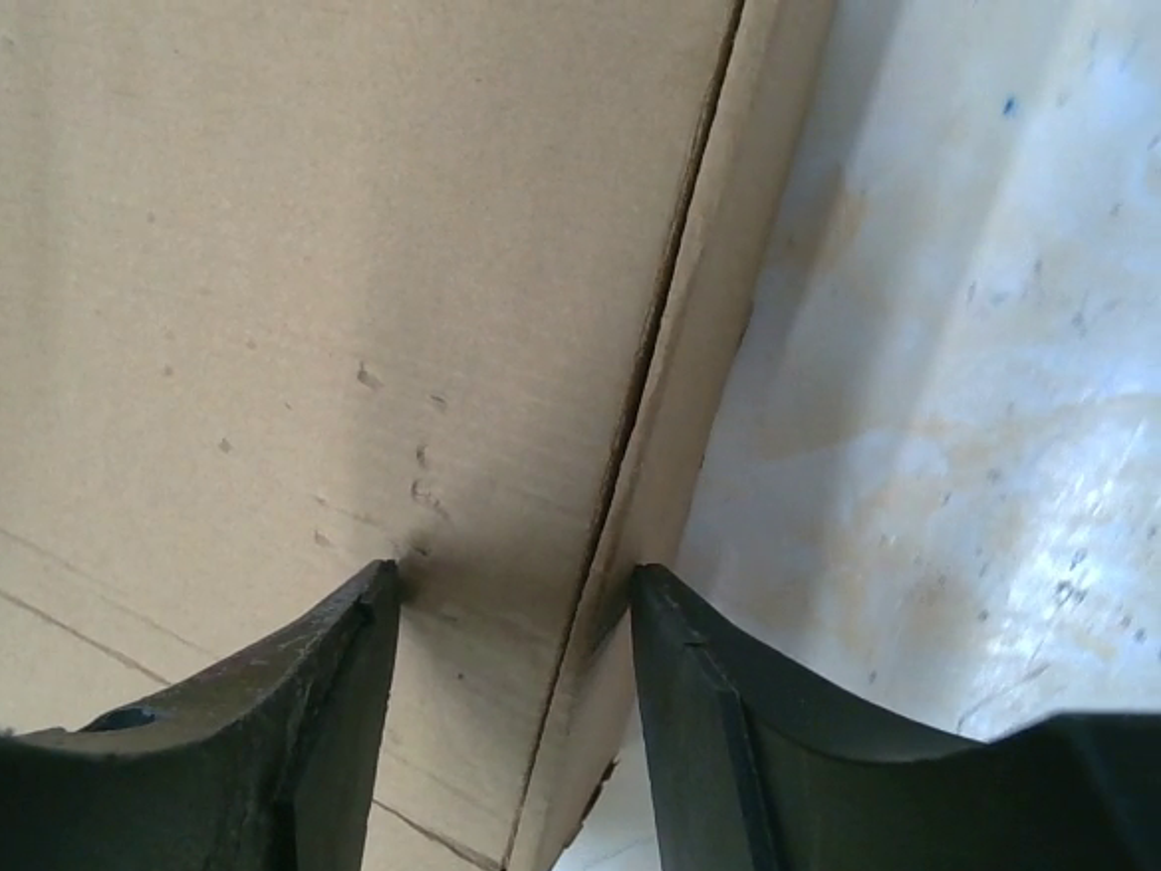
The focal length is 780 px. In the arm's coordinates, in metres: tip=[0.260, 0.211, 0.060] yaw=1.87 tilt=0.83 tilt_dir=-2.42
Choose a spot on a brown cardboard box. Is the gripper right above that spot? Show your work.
Brown cardboard box: pixel (282, 292)
Where the gripper would land: (508, 587)
Offset right in the image ≈ -0.042 m
Offset up in the image ≈ 0.055 m
Image right, in the arm's axes = (cos(yaw), sin(yaw)) = (cos(1.87), sin(1.87)) = (-0.295, 0.956)
Image up, in the arm's axes = (-sin(yaw), cos(yaw)) = (-0.956, -0.295)
Move = offset right × image right + offset up × image up = -0.042 × (-0.295, 0.956) + 0.055 × (-0.956, -0.295) = (-0.040, -0.056) m
Goal = tip + move = (0.260, 0.211) + (-0.040, -0.056) = (0.220, 0.155) m
Distance to move = √((-0.040)² + (-0.056)²) = 0.069 m
Lined up (within 0.02 m)? 0.069 ≥ 0.02, so no
